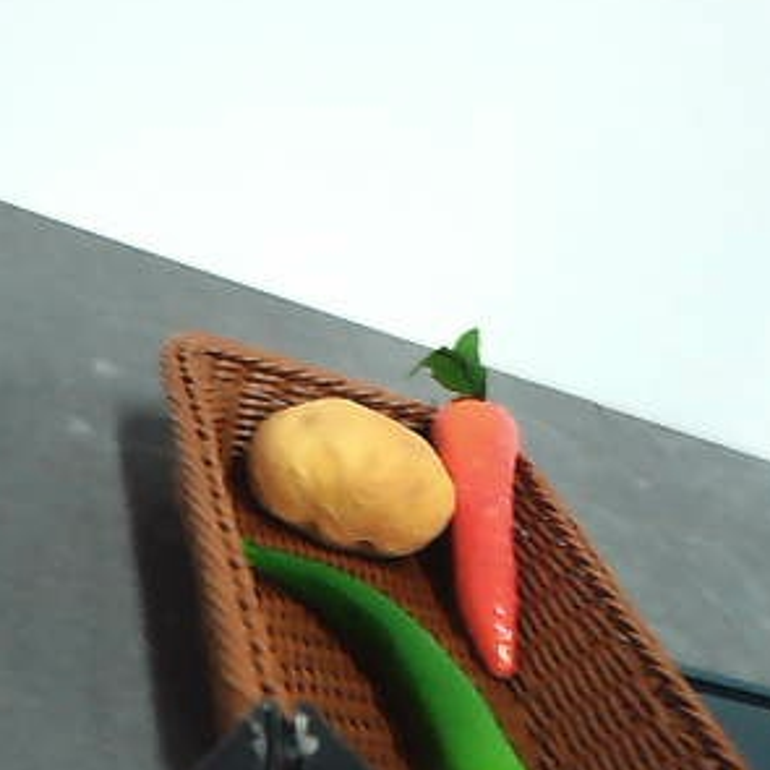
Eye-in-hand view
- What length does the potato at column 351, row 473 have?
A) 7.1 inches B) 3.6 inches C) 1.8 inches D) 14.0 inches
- B
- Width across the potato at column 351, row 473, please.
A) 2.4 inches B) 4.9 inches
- A
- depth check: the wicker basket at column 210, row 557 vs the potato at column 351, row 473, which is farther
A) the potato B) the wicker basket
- A
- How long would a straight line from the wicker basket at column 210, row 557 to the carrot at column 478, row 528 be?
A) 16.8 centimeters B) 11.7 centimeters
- A
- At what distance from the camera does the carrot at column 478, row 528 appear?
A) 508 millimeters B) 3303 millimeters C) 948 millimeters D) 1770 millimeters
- A
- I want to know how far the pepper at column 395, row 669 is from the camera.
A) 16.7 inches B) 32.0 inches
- A
